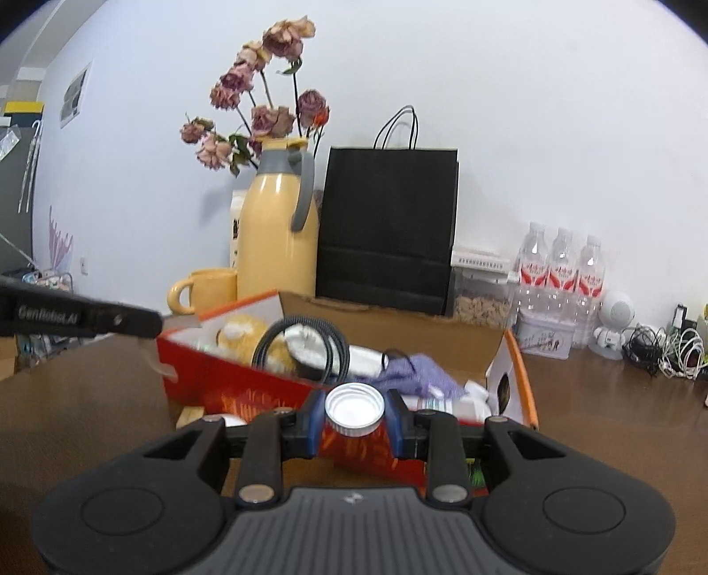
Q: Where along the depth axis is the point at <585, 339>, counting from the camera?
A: 54.0 cm.
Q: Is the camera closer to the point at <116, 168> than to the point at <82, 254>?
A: Yes.
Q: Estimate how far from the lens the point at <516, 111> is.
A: 52.1 cm.
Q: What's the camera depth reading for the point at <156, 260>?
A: 96.8 cm.
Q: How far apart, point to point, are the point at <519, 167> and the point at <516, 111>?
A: 12.8 cm.
